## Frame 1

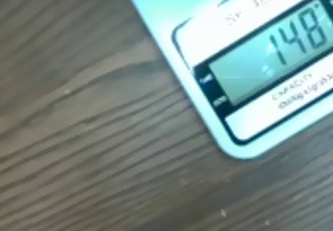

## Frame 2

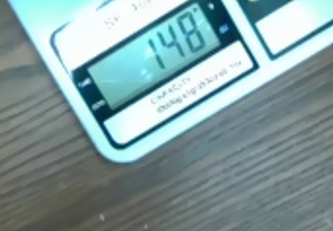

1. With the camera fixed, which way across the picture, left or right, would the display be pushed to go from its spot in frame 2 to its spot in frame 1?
right
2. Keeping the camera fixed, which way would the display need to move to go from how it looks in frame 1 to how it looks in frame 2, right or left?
left
